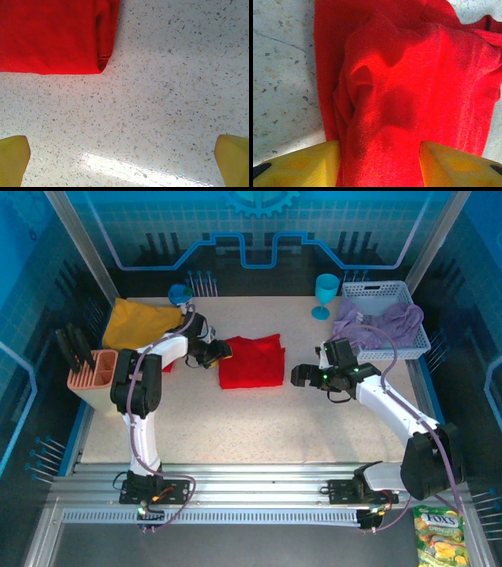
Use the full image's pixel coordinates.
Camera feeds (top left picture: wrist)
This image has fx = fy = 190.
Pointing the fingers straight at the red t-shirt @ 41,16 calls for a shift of 9.6 cm left and 3.6 cm up.
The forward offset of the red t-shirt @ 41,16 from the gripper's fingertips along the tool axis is 16.6 cm.
